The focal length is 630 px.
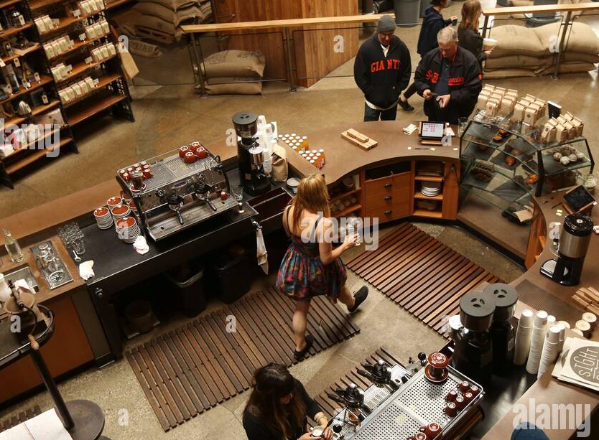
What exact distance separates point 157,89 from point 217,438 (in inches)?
261

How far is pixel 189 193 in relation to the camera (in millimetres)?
5787

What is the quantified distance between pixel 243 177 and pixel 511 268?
115 inches

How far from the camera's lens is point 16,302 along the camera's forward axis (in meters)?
3.52

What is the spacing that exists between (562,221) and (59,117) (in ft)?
21.2

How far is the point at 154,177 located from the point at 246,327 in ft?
5.40

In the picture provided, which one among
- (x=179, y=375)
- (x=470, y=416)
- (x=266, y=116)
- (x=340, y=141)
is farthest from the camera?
(x=266, y=116)

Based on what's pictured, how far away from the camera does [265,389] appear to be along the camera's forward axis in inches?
139

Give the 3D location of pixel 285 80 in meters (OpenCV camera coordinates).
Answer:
(-0.21, -2.18, 10.04)

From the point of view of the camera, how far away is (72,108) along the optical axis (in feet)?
30.4

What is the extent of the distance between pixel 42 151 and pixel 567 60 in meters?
7.69

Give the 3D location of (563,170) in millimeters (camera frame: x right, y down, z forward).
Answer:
(2470, -463, 5780)

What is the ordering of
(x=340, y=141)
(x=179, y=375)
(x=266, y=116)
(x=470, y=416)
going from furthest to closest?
(x=266, y=116) > (x=340, y=141) > (x=179, y=375) > (x=470, y=416)

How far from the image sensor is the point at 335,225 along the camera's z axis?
17.1ft

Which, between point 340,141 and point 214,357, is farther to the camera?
point 340,141

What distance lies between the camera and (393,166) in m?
6.79

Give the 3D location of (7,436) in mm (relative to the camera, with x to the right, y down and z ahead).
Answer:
(-1840, 1373, 4007)

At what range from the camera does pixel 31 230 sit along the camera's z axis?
5819 millimetres

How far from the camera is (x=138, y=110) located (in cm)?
975

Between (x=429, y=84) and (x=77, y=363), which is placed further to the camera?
(x=429, y=84)

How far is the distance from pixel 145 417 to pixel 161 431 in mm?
218

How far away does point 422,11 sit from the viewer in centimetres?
1158
